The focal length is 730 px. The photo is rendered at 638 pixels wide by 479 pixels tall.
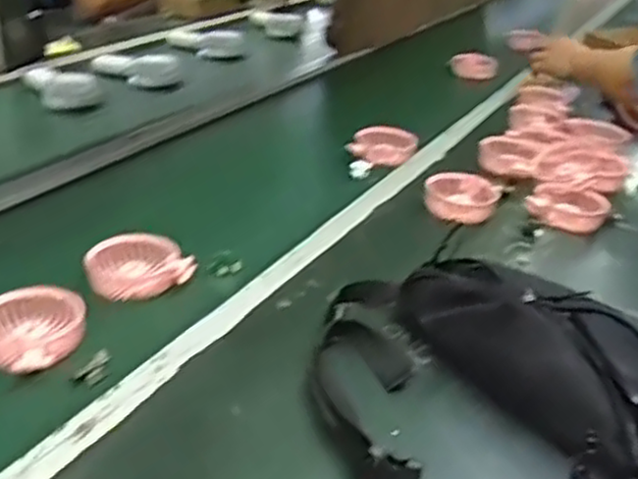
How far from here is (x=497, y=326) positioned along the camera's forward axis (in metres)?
0.621

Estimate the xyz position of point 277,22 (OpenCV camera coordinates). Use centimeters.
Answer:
(-9.6, -50.4, 171.7)

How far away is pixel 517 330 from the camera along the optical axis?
610 millimetres

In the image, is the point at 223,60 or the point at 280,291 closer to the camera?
the point at 280,291

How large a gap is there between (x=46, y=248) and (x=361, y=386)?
41.2cm

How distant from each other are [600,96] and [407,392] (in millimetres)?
872

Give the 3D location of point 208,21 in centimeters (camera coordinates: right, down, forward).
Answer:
(-27.1, -53.7, 182.8)

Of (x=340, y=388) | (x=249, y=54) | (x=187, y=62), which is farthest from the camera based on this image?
(x=249, y=54)

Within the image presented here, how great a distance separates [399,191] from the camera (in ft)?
3.071

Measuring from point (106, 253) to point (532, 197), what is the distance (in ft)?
1.689

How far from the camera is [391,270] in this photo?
1005mm

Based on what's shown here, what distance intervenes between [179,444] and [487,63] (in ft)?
4.079

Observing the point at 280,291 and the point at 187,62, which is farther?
the point at 187,62

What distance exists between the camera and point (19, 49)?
4.396ft

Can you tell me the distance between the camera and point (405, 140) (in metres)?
1.071

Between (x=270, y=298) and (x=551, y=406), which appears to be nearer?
(x=551, y=406)

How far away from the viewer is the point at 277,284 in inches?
28.72

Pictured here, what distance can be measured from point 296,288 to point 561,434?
0.291 metres

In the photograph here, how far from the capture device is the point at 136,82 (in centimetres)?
135.3

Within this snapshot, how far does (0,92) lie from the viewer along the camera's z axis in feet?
4.158

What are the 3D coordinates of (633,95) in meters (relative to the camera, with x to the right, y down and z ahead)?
(0.526, -0.240, 1.217)

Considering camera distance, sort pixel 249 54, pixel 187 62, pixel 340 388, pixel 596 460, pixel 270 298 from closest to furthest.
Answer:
pixel 596 460 → pixel 340 388 → pixel 270 298 → pixel 187 62 → pixel 249 54

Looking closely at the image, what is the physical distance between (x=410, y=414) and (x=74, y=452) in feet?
0.845
